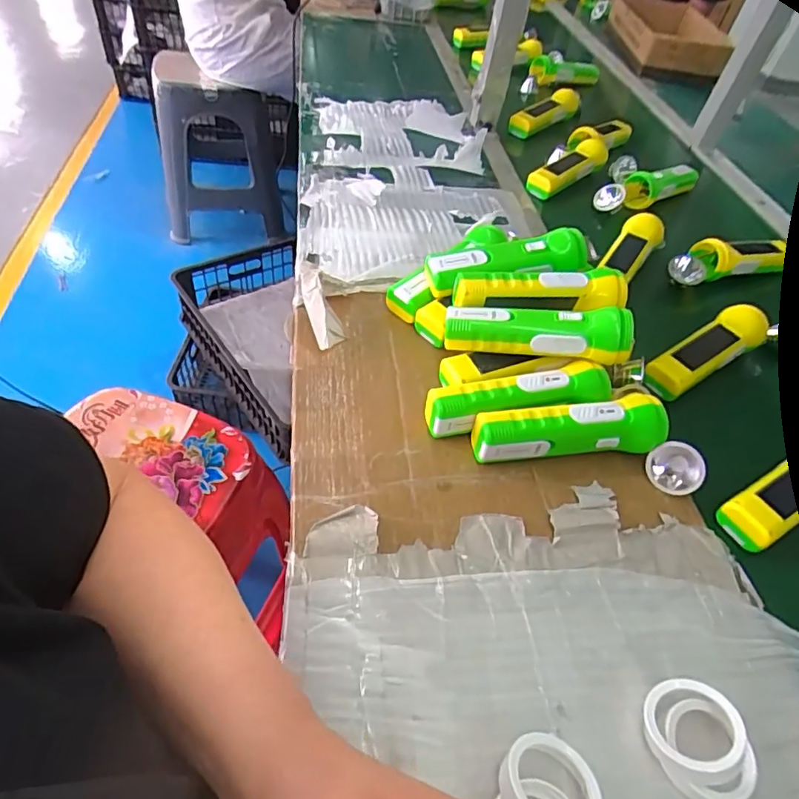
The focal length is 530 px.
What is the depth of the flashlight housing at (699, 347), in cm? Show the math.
Endpoints: (647, 386), (764, 312)
Actual span ~ 13.6 cm
Span in the image = sqrt((764 - 647)**2 + (386 - 312)**2) = 138 px
Distance from the camera = focal length * actual span / span in the image = 530 * 13.6 / 138 = 52.2 cm
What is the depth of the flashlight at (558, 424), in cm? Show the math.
Endpoints: (471, 433), (669, 422)
Actual span ~ 16.3 cm
Span in the image = sqrt((669 - 471)**2 + (433 - 422)**2) = 198 px
Distance from the camera = focal length * actual span / span in the image = 530 * 16.3 / 198 = 43.6 cm
